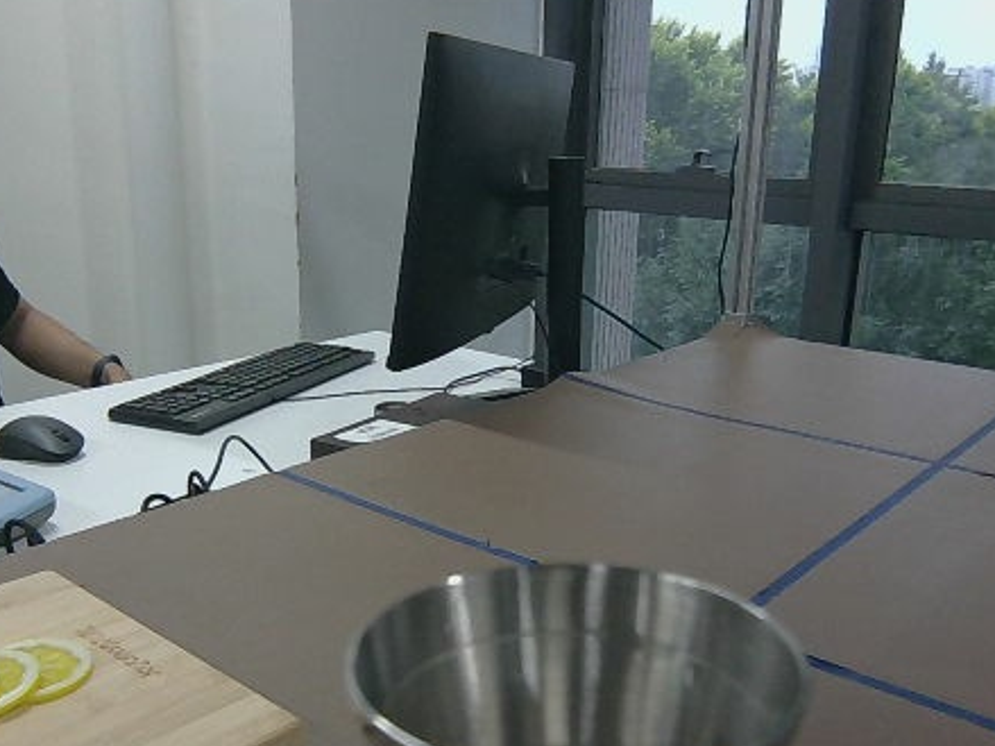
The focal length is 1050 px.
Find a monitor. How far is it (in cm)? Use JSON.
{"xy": [492, 103], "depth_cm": 109.8}
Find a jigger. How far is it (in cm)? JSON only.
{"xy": [579, 733], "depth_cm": 13.7}
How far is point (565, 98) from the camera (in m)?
1.349
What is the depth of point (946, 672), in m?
0.569
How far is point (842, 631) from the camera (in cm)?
60.9
